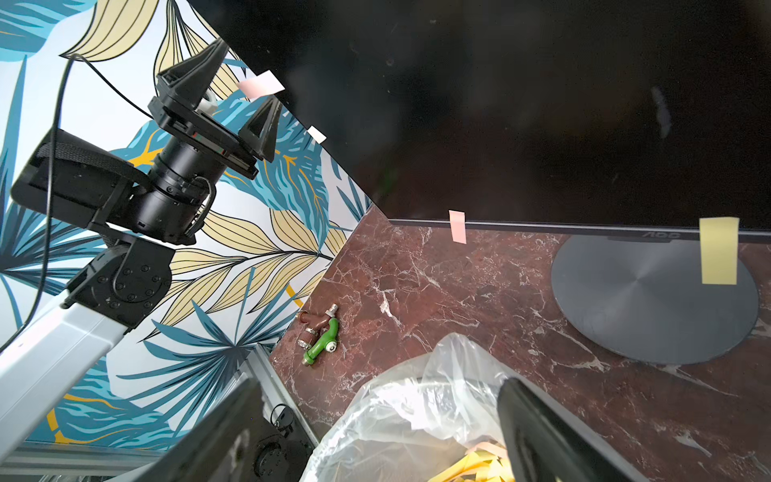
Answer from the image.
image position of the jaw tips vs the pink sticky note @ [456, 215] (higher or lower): lower
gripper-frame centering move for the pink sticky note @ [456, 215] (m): 0.097 right, then 0.044 down
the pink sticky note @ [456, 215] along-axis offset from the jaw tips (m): 0.261
